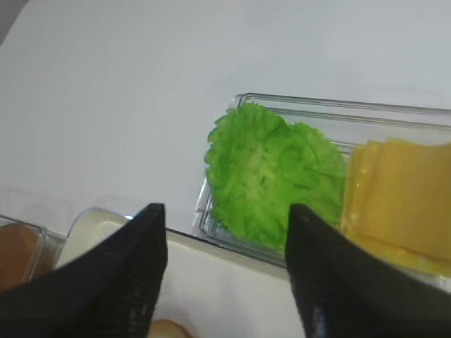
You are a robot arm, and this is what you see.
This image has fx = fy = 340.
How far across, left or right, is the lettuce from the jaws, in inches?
Approximately 1.6 inches right.

